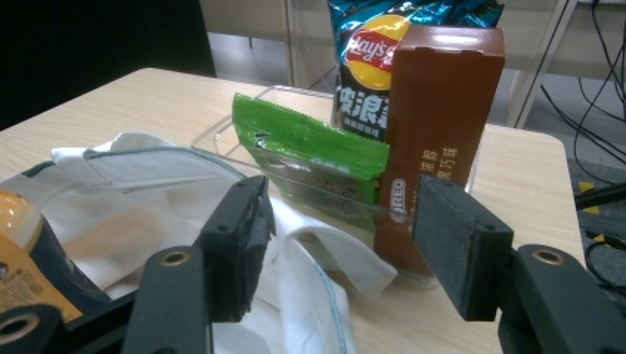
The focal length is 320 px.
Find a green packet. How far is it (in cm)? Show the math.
Pixel: (327, 162)
Edges: (236, 134), (377, 186)
Size in pixels = √((377 - 236)² + (186 - 134)²) = 150 px
Physical size ≈ 10.9 cm
Depth = focal length · physical size / size in pixels = 320 · 10.9 / 150 = 23.3 cm
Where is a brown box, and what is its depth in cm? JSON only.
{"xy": [449, 58], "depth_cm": 15.9}
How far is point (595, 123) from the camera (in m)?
1.59
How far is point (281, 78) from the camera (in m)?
2.13
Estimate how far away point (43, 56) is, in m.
1.06
